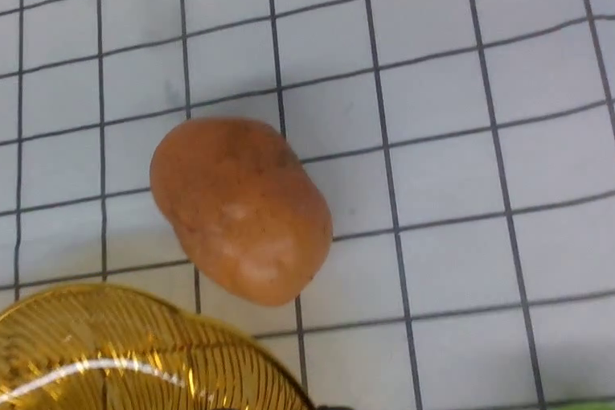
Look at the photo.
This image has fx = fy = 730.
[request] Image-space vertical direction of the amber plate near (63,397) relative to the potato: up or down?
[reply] down
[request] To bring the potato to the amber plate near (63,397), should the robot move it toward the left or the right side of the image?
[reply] left
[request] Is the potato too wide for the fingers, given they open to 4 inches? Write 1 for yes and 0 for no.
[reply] 0
